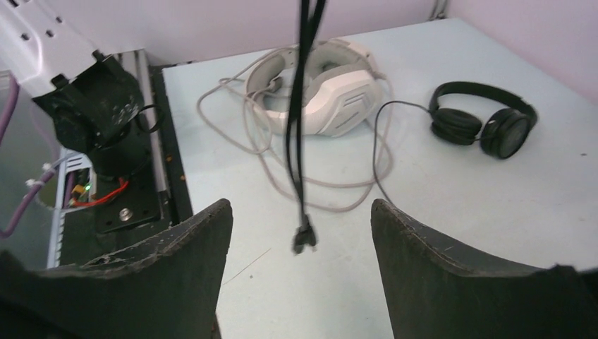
(1) Suppose I mirror this picture across its vertical axis. Would the small all-black on-ear headphones located at (455,125) then appear on the left or right?
Solution: Left.
(2) Which horizontal direction in the camera image points from the large white padded over-ear headphones located at (343,91) toward the small all-black on-ear headphones located at (455,125): left or right?
Solution: Right.
